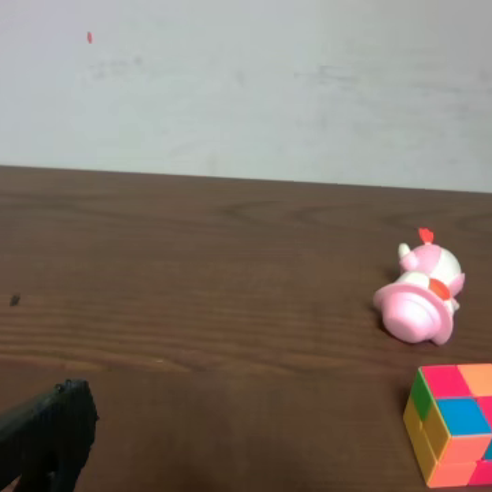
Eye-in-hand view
[request] Pushed sideways the long way to the frame's border, which border does the white-and-pink duck toy hit, left or right?
1. left
2. right
[reply] 1
[request] From the camera's view, which side of the white-and-pink duck toy, right or left, is nearer to the gripper?
1. right
2. left
[reply] 2
